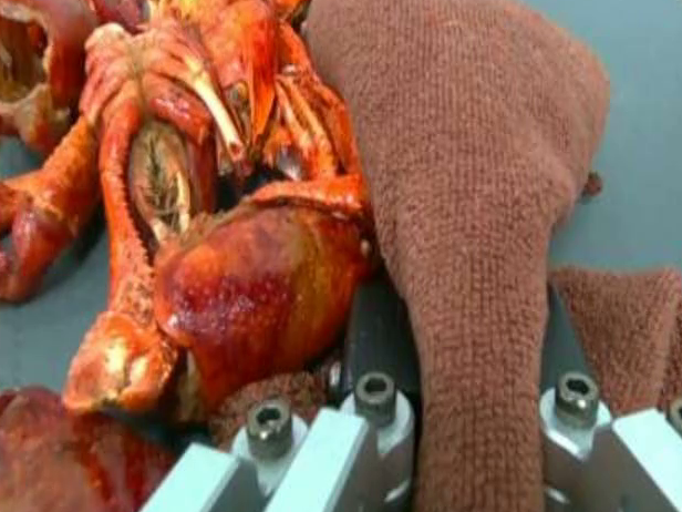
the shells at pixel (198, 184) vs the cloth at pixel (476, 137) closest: cloth
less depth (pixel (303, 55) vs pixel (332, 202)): pixel (332, 202)
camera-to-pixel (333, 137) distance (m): 0.15
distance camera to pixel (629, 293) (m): 0.14
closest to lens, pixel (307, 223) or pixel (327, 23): pixel (307, 223)
